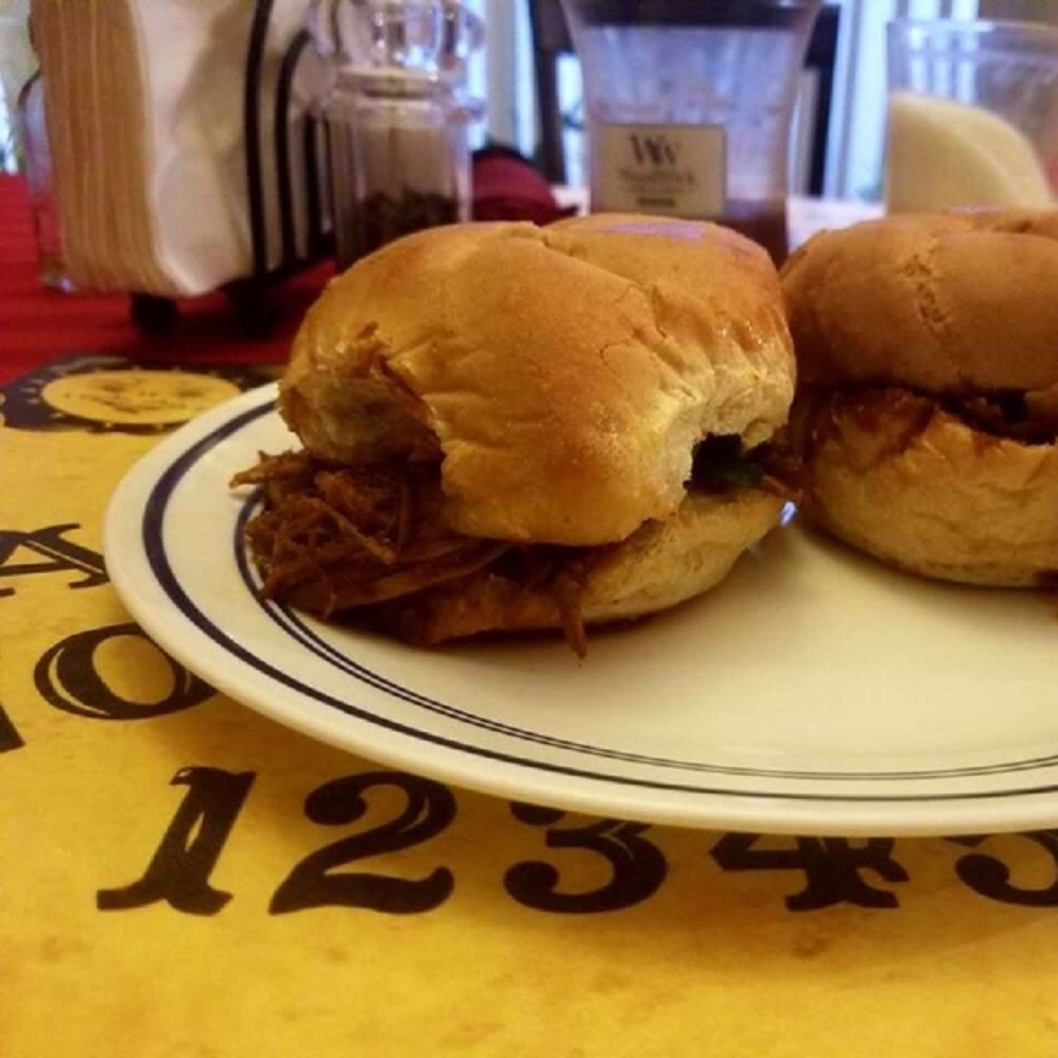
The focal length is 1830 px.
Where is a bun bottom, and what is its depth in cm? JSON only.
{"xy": [602, 573], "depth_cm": 32.6}
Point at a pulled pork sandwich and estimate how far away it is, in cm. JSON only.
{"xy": [526, 427], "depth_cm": 31.5}
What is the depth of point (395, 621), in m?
0.332
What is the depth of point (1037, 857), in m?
0.287
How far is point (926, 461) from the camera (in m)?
0.360
